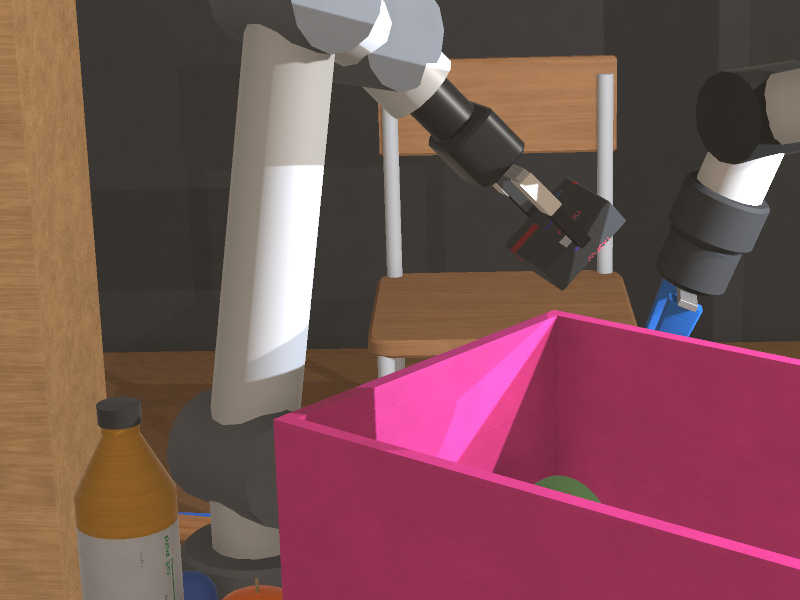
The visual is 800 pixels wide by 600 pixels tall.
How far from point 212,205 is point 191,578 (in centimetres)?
298.6

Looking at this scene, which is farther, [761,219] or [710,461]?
[761,219]

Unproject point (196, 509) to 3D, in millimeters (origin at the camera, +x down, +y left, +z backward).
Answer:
(399, 388, -3422)

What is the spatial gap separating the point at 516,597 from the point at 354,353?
10.829 feet

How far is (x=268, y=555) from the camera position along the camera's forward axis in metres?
1.383

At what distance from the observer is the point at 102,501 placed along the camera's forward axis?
3.933 ft

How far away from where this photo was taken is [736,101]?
4.619 feet

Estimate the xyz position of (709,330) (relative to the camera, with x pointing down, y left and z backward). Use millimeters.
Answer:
(73, -745, -4323)

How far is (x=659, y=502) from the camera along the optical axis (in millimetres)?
1317

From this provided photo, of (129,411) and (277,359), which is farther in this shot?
(277,359)

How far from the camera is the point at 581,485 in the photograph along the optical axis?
4.242ft

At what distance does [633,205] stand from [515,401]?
2.979 meters

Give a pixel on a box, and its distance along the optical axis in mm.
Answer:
(552, 242), 1586 mm

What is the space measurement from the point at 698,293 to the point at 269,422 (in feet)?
1.235

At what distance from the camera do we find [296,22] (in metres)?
1.283

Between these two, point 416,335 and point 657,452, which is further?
point 416,335

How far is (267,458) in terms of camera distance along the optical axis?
1340mm

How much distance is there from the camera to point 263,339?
1345mm
